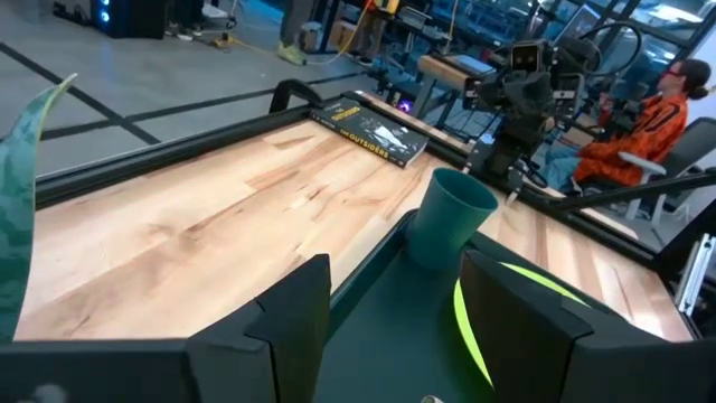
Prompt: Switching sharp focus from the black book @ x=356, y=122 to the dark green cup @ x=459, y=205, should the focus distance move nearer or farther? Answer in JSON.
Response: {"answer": "nearer"}

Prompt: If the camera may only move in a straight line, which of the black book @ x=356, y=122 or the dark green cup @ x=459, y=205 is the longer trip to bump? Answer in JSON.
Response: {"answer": "the black book"}

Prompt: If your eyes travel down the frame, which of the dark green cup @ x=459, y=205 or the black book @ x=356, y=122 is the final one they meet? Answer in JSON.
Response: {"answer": "the dark green cup"}

